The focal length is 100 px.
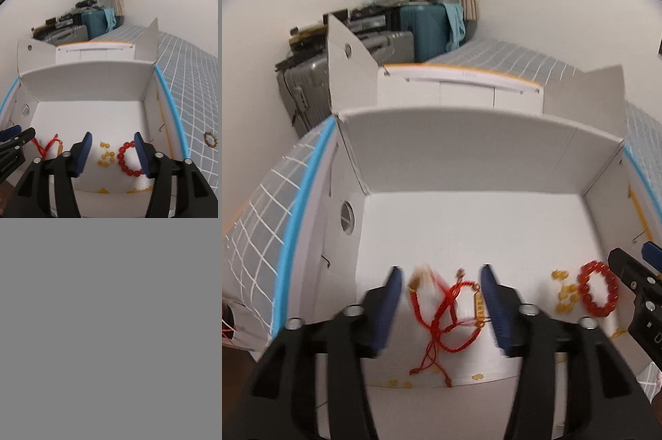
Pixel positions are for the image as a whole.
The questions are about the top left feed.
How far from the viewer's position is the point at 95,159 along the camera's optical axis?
0.631 feet

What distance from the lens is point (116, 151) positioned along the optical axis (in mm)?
199

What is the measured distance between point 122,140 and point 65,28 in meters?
0.83

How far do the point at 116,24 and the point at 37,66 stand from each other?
971 millimetres

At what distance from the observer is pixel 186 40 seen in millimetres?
611

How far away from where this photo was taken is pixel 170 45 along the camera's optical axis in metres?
0.57

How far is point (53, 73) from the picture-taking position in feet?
0.65

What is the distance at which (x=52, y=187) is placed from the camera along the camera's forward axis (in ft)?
0.50

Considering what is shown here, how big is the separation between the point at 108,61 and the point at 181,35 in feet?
3.32

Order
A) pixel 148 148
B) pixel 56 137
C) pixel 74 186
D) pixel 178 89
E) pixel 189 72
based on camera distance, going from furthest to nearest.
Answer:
1. pixel 189 72
2. pixel 178 89
3. pixel 56 137
4. pixel 74 186
5. pixel 148 148

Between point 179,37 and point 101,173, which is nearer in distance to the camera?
point 101,173

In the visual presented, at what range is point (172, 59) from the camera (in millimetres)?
466

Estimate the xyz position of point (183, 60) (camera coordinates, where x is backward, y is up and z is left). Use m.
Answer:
(-0.469, 0.303, -0.461)

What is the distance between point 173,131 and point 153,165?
0.232ft

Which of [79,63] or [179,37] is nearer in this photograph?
[79,63]

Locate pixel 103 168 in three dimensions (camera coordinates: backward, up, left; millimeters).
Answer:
(-181, -119, 13)

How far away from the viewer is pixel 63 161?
66 mm
